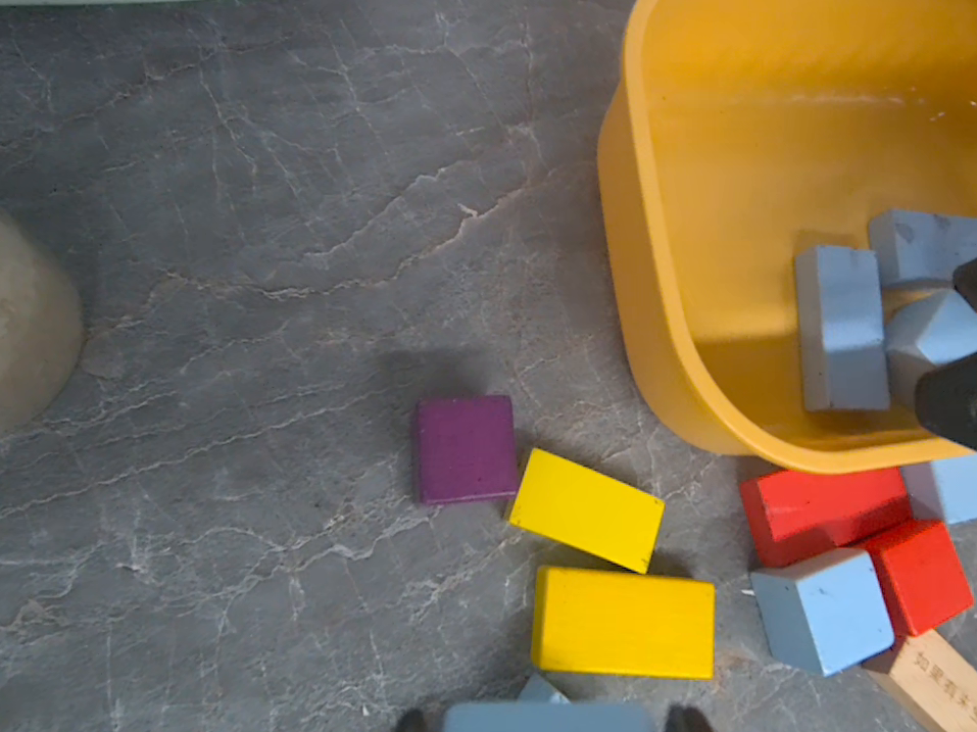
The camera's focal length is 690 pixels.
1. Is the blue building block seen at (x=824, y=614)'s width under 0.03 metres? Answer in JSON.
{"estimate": false}
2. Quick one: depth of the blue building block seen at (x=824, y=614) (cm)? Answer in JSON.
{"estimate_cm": 22.2}
